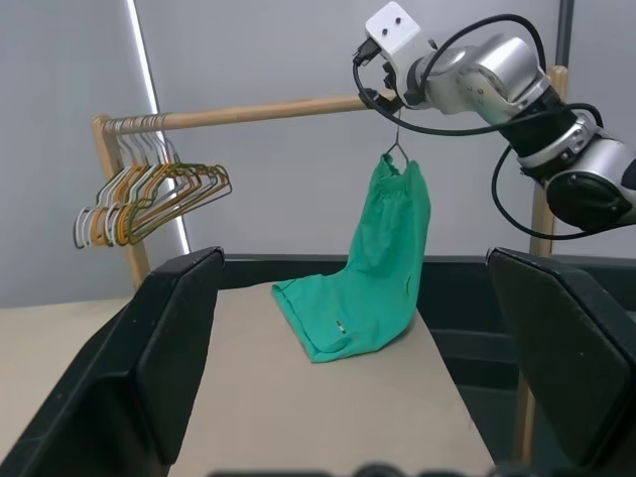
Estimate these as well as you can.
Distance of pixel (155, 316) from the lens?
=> I'd say 7 centimetres.
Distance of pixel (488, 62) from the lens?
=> I'd say 34 centimetres.
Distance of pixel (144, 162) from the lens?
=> I'd say 70 centimetres.
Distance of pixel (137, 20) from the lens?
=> I'd say 126 centimetres.
